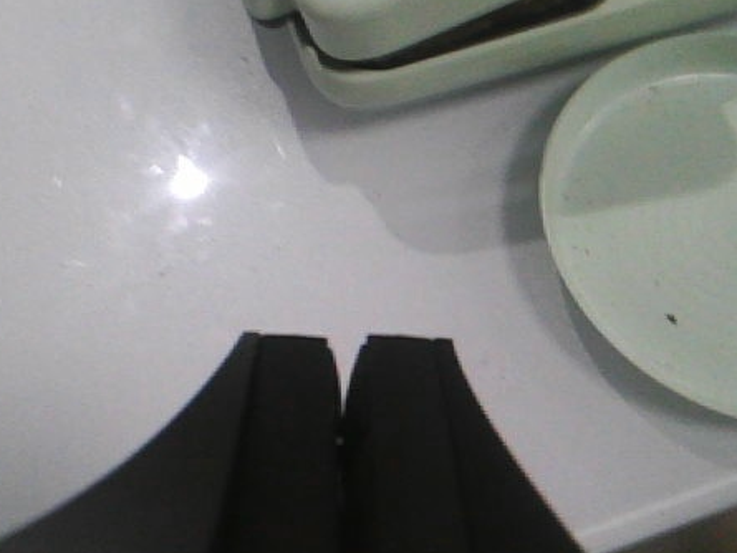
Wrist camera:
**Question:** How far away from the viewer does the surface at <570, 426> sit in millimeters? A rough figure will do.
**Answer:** 352 mm.

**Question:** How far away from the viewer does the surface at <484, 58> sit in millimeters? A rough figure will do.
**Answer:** 356 mm.

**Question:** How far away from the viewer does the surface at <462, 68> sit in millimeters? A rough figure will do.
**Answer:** 358 mm.

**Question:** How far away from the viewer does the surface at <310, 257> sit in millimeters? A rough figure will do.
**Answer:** 383 mm.

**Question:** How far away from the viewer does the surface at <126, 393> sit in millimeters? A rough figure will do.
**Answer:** 362 mm.

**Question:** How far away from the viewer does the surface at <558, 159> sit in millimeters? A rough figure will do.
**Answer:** 381 mm.

